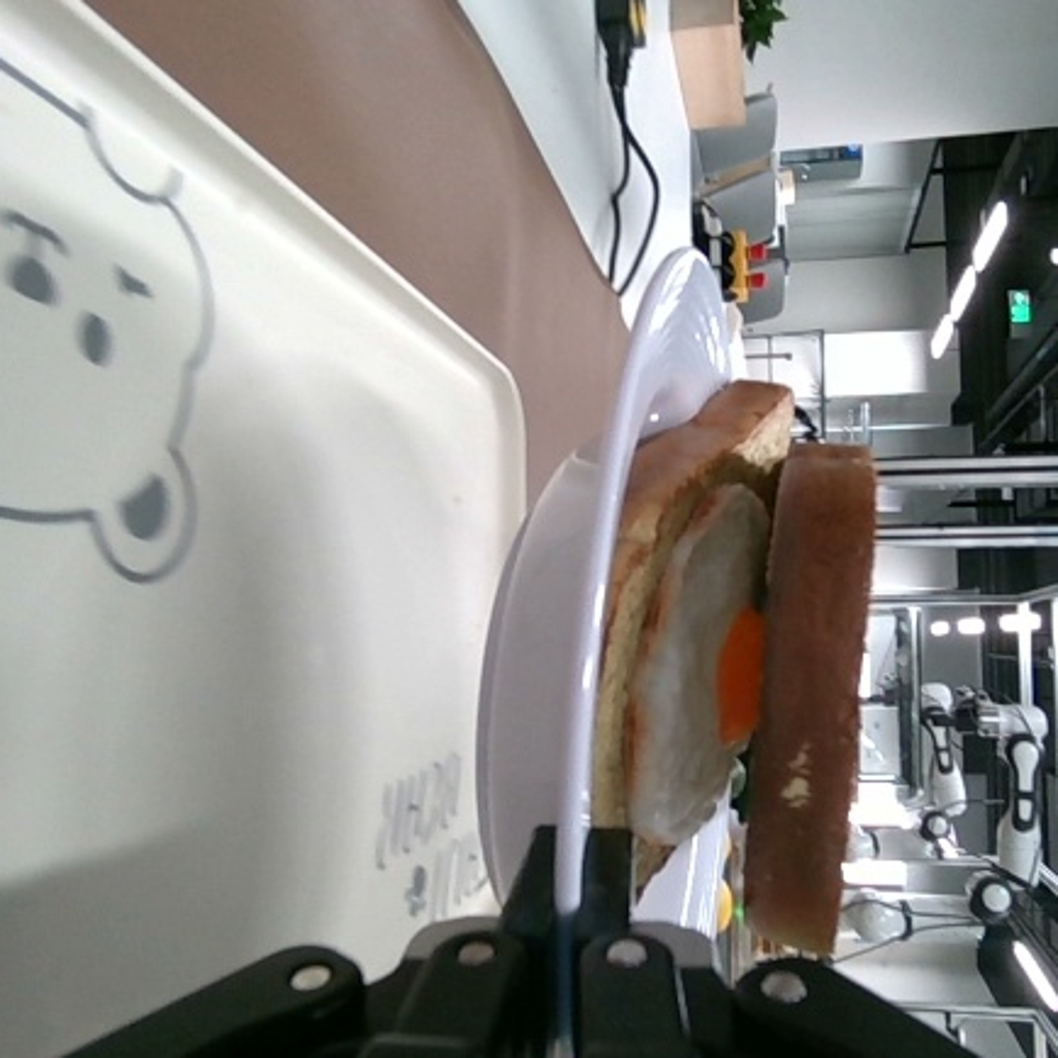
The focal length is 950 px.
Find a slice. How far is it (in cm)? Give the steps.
Location: (820, 535)
Edge pixels: (764, 693), (856, 702)
Size in pixels = √((856 − 764)² + (702 − 693)²) = 92 px
Physical size ≈ 1.6 cm
Depth = focal length × physical size ÷ size in pixels = 950 × 1.6 ÷ 92 = 16.5 cm
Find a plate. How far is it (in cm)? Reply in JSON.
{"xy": [544, 642], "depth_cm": 16.6}
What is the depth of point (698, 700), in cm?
20.0
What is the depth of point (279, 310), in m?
0.28
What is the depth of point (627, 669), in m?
0.19
